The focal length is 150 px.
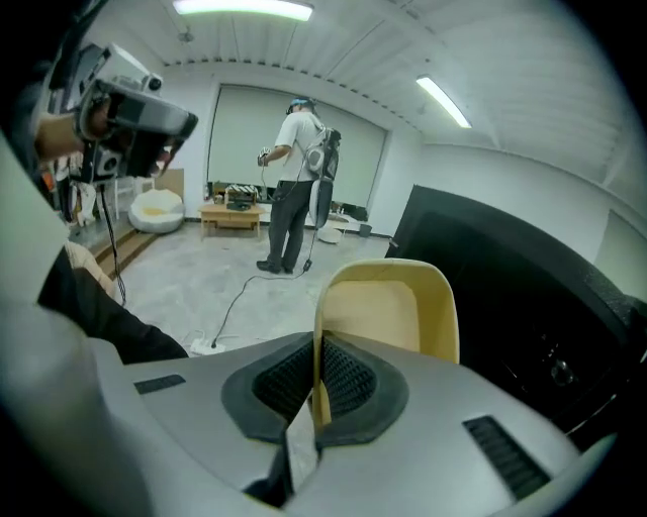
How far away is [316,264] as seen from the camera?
2110mm

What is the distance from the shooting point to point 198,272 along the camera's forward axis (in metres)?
1.379

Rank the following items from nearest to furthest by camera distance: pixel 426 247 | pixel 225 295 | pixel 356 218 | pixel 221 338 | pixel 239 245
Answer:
pixel 426 247
pixel 221 338
pixel 225 295
pixel 239 245
pixel 356 218

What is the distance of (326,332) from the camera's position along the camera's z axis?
0.106 m

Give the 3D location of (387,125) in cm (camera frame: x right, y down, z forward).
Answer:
(150.7, -300.3, 268.8)

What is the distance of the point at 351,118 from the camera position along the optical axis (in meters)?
2.567

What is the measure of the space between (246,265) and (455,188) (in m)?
4.227

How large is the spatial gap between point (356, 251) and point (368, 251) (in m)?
0.311

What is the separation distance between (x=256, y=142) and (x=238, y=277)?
2.481 meters

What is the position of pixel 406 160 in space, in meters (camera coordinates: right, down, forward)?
(2.175, -2.479, 3.219)

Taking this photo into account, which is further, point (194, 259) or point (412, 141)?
point (412, 141)

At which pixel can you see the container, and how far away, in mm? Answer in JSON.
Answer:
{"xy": [389, 304], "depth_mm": 139}

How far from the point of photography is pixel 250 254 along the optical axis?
6.339 feet

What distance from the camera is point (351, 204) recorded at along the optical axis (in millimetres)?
3592

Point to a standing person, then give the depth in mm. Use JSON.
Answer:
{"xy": [295, 187], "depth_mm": 1289}

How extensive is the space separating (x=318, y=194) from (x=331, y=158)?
1.238 ft

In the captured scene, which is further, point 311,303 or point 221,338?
point 311,303

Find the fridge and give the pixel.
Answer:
(516, 294)

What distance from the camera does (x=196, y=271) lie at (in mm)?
1377

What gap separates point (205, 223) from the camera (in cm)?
229.8
